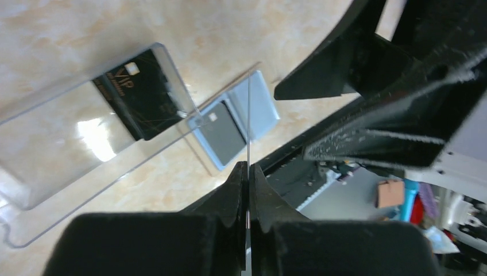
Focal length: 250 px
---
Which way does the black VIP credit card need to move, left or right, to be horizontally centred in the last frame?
Right
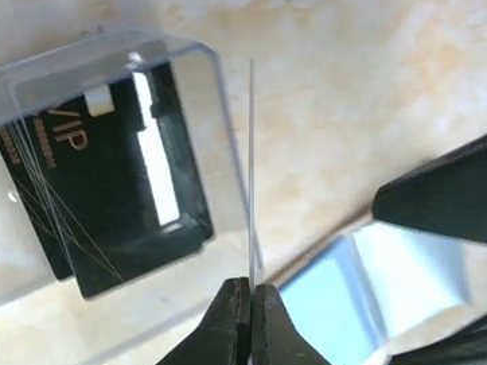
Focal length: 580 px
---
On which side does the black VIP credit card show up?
Left
